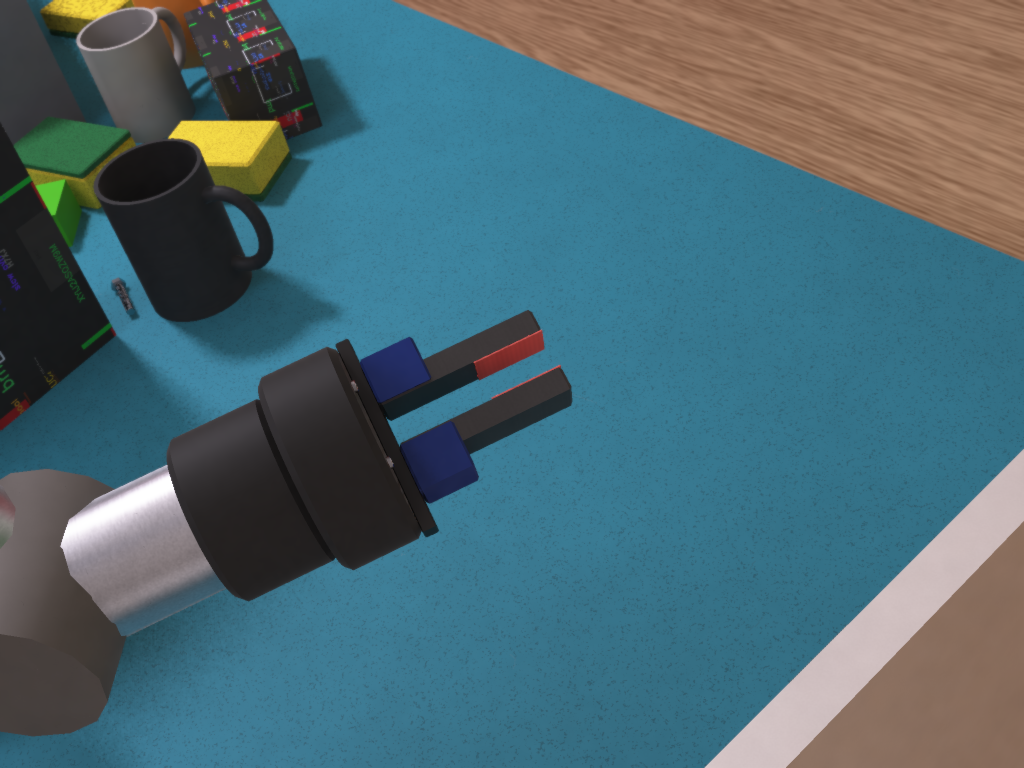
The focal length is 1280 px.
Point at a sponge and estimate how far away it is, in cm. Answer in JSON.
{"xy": [71, 154], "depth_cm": 98.7}
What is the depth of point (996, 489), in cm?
49.5
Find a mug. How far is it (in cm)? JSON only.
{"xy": [180, 228], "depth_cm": 81.8}
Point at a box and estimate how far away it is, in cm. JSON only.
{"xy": [253, 65], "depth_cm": 96.3}
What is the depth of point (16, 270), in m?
0.793
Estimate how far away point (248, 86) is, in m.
0.971
